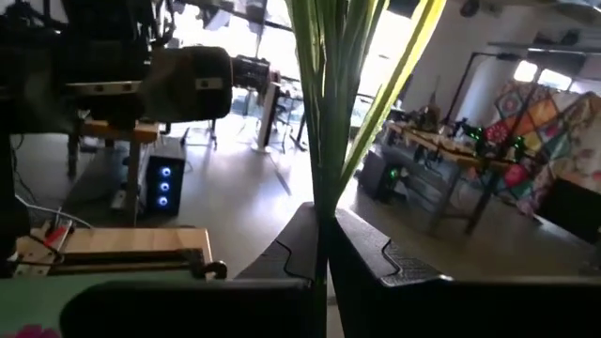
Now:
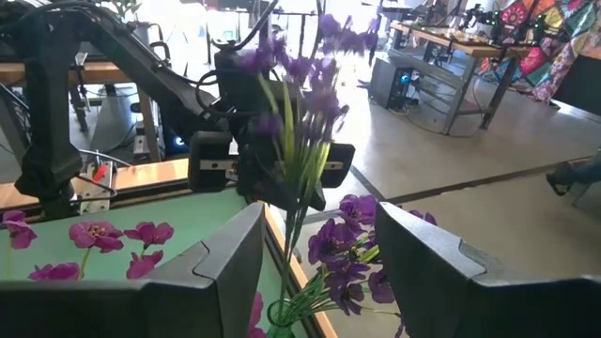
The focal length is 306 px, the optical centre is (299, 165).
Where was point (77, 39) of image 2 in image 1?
moved
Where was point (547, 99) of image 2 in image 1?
[529, 213]
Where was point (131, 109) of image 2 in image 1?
[124, 163]
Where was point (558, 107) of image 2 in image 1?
[540, 223]
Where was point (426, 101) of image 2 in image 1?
[413, 199]
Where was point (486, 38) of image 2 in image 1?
[471, 149]
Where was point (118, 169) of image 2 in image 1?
[76, 230]
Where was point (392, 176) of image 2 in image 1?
hidden
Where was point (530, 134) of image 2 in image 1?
[513, 246]
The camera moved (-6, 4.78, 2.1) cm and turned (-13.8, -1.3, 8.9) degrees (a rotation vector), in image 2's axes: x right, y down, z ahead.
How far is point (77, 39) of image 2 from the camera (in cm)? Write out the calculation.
In image 1: it moved, so can't triangulate
Estimated depth ≈ 41.2 cm
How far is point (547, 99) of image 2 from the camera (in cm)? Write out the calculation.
In image 1: (529, 213)
Lens distortion: small
Without the rotation = (529, 213) rotated by (13.8, 1.3, -8.9) degrees = (540, 102)
Parallax in x = 540 - 547 = -7 px, too small to triangulate
Estimated depth ≈ 388.3 cm
